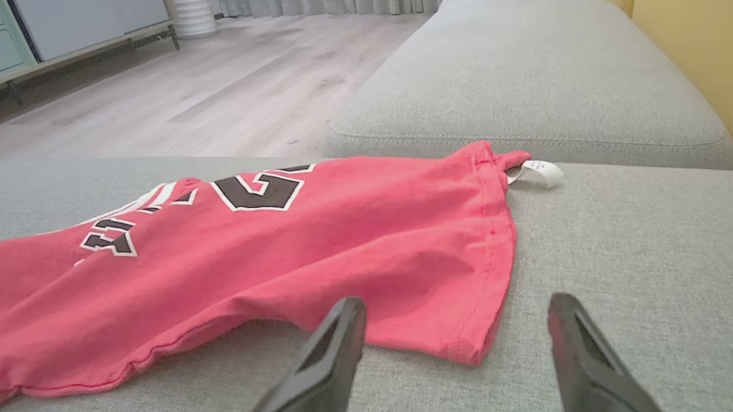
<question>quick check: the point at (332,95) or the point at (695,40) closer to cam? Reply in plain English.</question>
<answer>Of the point at (332,95) and the point at (695,40), the lower depth value goes to the point at (695,40).</answer>
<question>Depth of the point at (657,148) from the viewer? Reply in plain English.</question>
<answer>The range from the camera to the point at (657,148) is 50.1 centimetres.</answer>
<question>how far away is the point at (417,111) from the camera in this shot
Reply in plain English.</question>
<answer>In this image, the depth of the point at (417,111) is roughly 62.1 centimetres.</answer>
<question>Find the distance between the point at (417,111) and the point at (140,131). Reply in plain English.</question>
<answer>The distance from the point at (417,111) to the point at (140,131) is 147.8 centimetres.</answer>
